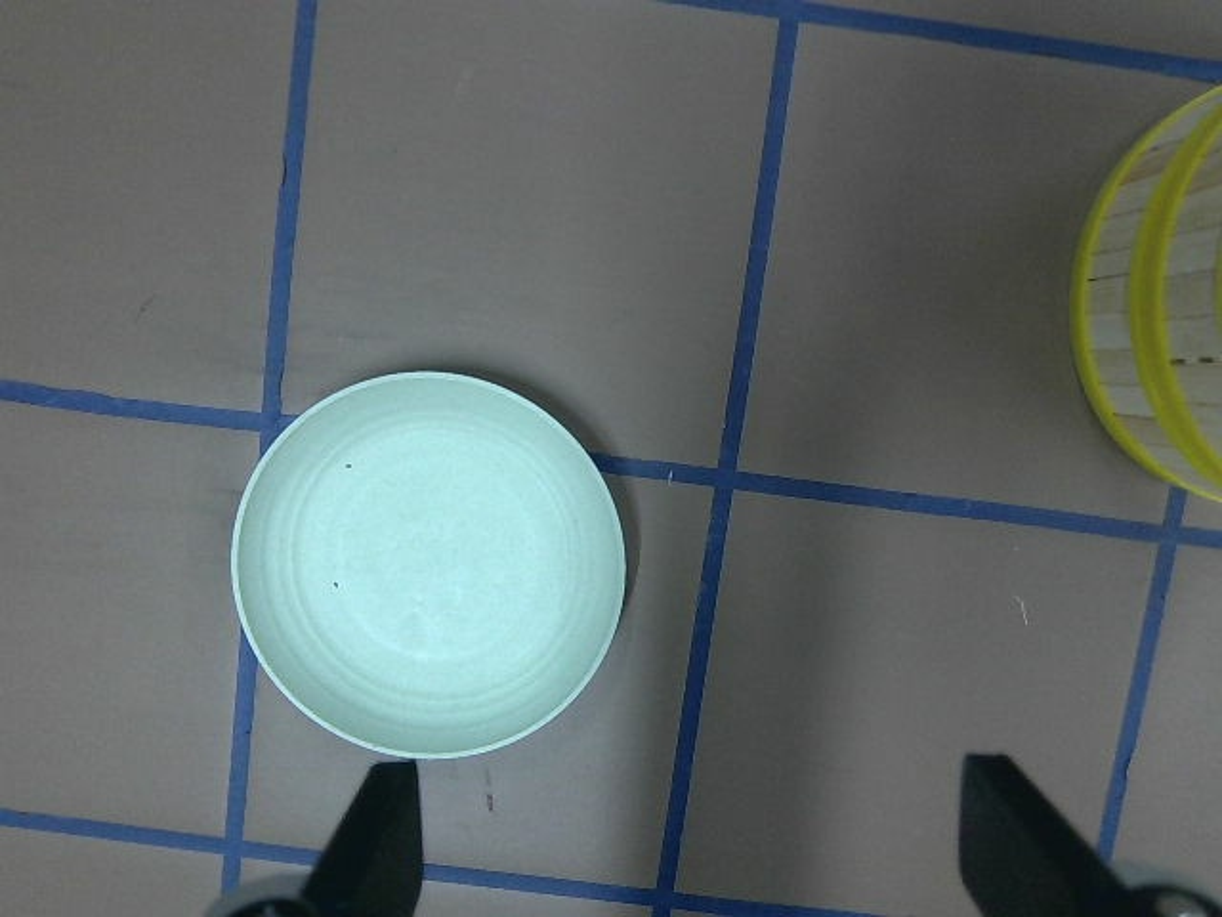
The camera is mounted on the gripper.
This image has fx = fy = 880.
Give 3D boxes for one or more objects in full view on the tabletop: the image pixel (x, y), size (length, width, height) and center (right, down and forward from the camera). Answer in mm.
1. light green plate: [424, 564], [198, 195, 22], [-94, 57, 468] mm

